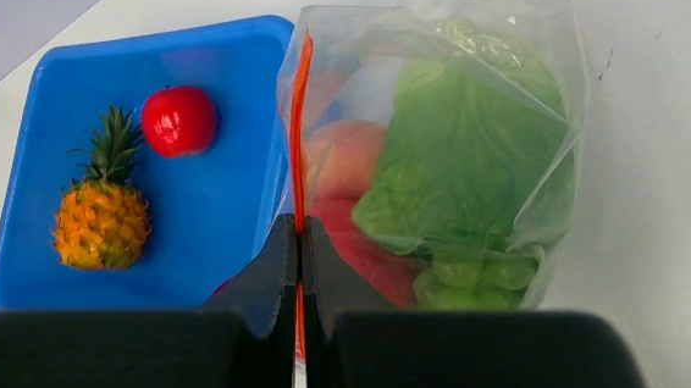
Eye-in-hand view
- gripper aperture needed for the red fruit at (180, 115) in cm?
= 7.6
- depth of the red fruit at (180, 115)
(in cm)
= 49.1
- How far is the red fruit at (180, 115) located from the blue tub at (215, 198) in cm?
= 10.1
